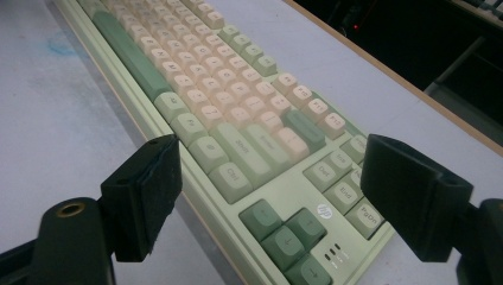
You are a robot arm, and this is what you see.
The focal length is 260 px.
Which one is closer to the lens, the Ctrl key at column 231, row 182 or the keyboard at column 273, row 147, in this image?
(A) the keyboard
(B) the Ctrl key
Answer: B
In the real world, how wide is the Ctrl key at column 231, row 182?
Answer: 1.7 centimeters.
